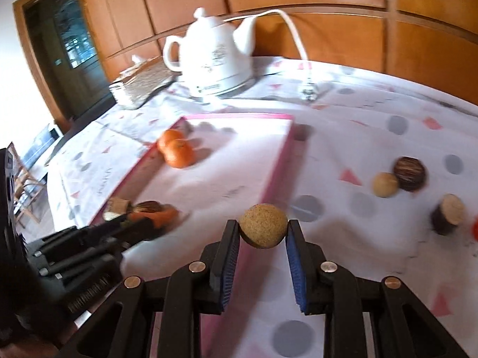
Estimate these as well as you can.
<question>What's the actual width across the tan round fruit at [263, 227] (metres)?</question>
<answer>About 0.025 m, judging by the image.</answer>
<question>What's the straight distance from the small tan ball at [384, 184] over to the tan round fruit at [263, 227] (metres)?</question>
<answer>Approximately 0.143 m.</answer>
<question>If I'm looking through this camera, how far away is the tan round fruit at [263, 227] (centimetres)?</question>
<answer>Estimated at 10.8 cm.</answer>
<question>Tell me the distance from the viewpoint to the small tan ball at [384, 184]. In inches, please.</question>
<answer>7.4 in from the camera.</answer>
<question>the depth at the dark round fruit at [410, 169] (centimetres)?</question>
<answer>That's 19.0 cm.</answer>
